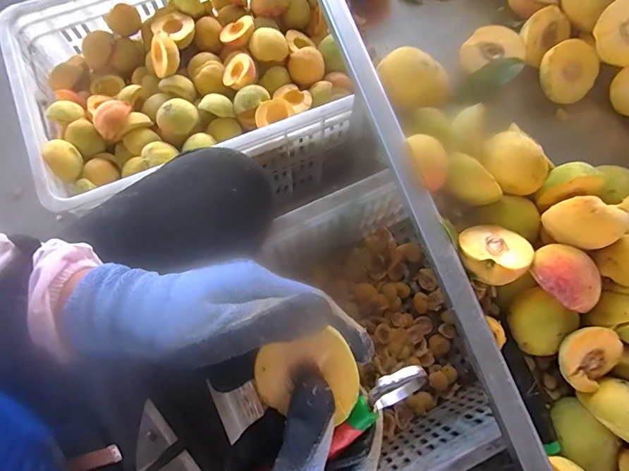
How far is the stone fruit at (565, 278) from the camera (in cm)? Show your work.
Edge pixels: (537, 249), (599, 300)
Real span ≈ 6.5 cm
Span in pixels = √((599 - 537)² + (300 - 249)²) = 80 px
Focal length ≈ 420 px
Depth = focal length · real span / span in pixels = 420 · 6.5 / 80 = 34.1 cm
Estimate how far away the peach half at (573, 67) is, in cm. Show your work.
Edge pixels: (569, 39), (569, 104)
Real span ≈ 7.0 cm
Span in pixels = 104 - 39 = 65 px
Depth = focal length · real span / span in pixels = 420 · 7.0 / 65 = 45.2 cm
